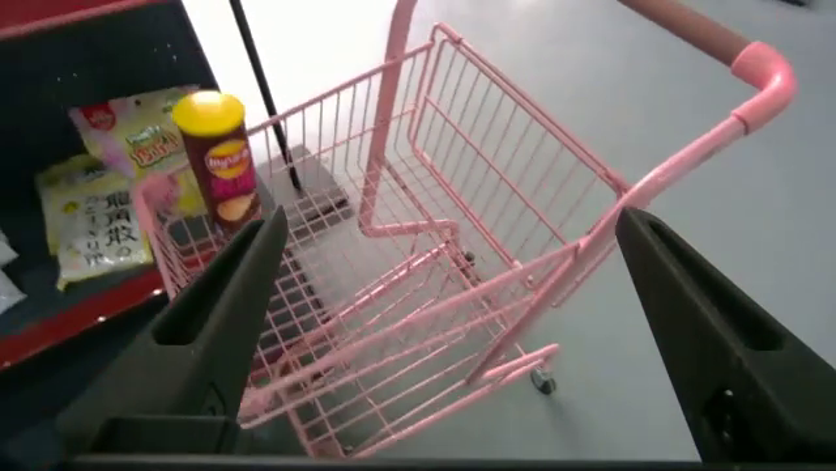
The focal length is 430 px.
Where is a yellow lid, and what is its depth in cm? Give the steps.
Position in the image: (207, 113)
Edges: (173, 113), (243, 113)
Size in pixels = 243 - 173 = 70 px
Physical size ~ 6.7 cm
Distance from the camera = focal length * physical size / size in pixels = 430 * 6.7 / 70 = 41.2 cm
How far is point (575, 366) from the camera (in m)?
1.156
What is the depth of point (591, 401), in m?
1.110
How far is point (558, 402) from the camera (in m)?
1.106
